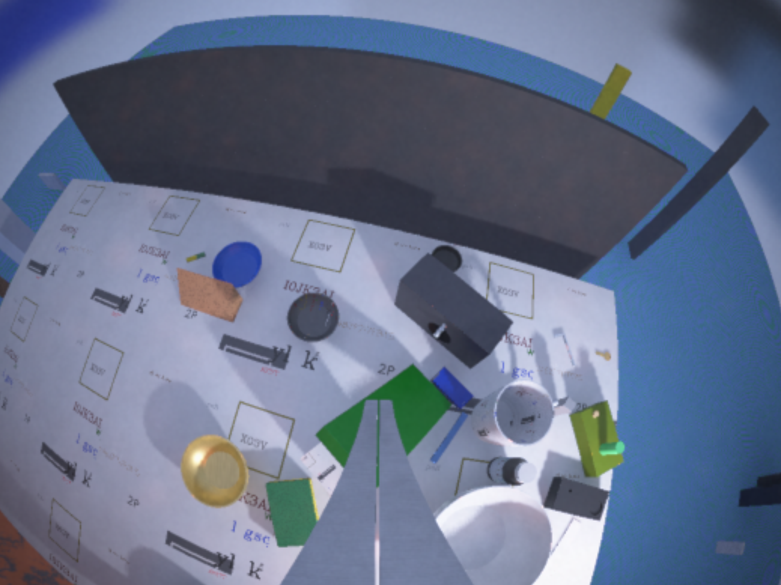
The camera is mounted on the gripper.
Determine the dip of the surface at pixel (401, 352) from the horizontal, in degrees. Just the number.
0
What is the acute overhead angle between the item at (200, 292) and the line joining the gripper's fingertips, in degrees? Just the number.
14
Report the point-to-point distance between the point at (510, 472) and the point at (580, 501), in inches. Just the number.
7.4
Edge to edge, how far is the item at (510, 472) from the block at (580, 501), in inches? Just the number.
3.4
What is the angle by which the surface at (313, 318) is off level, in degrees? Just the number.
0
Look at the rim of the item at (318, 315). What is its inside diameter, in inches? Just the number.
3.4
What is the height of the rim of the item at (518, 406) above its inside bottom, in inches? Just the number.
4.9
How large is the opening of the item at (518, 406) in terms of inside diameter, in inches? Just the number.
3.5
